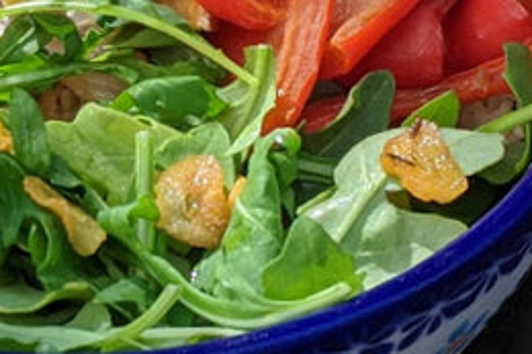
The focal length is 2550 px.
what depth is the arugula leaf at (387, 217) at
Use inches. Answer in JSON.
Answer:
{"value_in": 15.6}
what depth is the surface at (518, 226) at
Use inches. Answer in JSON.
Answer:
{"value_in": 15.0}
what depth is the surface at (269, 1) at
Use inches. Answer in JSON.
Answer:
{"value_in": 17.0}
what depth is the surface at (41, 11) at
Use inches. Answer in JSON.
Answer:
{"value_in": 17.0}
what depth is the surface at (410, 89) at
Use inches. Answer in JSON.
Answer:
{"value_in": 17.1}
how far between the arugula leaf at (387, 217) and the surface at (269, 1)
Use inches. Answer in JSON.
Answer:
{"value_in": 2.0}
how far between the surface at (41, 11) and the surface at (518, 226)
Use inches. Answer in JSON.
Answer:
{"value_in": 3.7}
